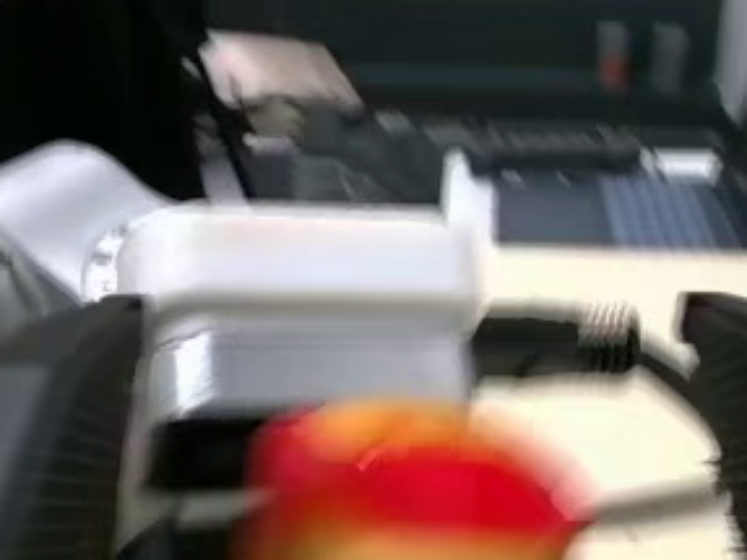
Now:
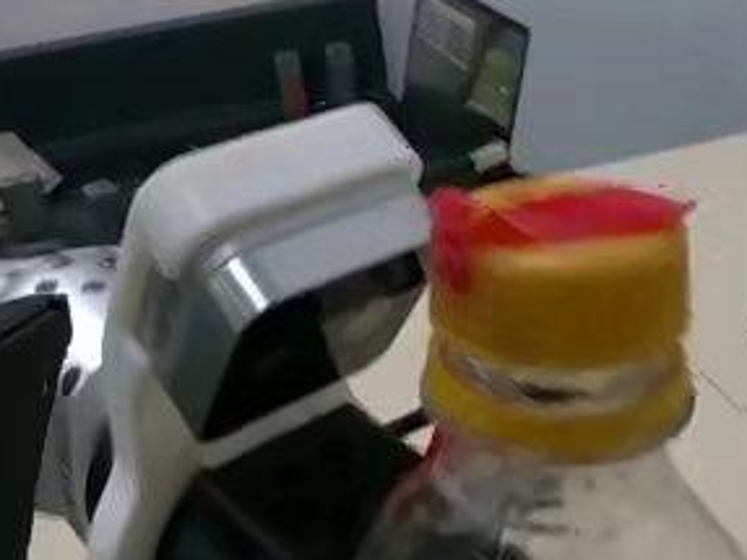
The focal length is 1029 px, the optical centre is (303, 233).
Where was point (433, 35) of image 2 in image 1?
out of view
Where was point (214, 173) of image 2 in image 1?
moved
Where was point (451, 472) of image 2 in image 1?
moved
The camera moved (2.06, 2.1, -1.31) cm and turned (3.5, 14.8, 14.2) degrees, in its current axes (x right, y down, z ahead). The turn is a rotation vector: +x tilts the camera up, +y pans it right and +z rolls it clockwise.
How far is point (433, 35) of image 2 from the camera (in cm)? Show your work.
In image 1: out of view, so can't triangulate
Depth ≈ 100.2 cm
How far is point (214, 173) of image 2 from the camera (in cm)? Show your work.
In image 1: it moved, so can't triangulate
Depth ≈ 13.8 cm
